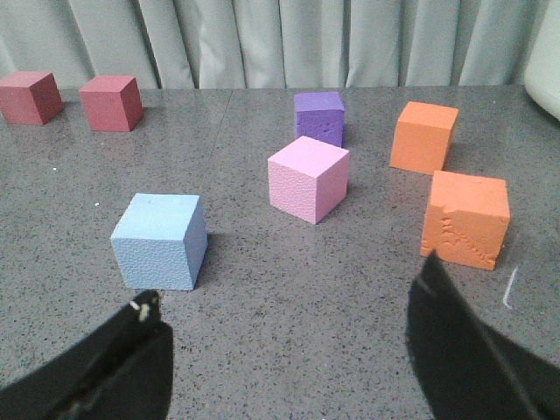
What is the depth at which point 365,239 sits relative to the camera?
422 millimetres

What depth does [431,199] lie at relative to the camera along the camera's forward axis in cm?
37.3

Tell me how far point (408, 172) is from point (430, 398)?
43.8 cm

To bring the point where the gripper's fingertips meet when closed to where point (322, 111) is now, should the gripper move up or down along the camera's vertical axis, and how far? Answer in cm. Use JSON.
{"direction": "up", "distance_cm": 14.0}

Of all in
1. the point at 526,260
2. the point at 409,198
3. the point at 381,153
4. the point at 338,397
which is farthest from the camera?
the point at 381,153

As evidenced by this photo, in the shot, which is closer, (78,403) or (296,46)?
(78,403)

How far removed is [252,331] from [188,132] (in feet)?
1.171

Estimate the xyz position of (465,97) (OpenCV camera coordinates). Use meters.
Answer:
(0.297, -0.161, 0.683)

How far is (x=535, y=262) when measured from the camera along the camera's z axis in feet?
1.279

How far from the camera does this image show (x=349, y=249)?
41.1cm

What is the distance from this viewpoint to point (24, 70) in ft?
2.442

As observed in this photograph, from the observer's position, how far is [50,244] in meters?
0.429

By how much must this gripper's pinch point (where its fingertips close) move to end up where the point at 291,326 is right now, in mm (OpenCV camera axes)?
(9, 69, 226)

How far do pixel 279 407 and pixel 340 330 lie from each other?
0.077m

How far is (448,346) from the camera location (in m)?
0.091

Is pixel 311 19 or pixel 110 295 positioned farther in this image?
pixel 311 19

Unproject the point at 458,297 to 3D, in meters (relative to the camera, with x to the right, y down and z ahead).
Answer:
(0.042, 0.023, 0.101)

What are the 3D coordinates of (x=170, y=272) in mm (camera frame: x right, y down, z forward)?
(-90, 61, 364)

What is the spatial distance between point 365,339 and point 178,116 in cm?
45.5

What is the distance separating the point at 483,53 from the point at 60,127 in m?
0.658

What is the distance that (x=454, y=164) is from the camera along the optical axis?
0.525 metres

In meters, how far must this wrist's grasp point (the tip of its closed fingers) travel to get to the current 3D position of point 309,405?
0.205

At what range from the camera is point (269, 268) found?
0.395 m

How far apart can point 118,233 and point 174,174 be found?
188 millimetres

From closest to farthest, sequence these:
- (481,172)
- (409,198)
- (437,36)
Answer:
(409,198)
(481,172)
(437,36)

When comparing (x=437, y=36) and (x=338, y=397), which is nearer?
(x=338, y=397)

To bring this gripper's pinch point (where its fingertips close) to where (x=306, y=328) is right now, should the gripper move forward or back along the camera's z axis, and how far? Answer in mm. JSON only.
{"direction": "forward", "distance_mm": 224}
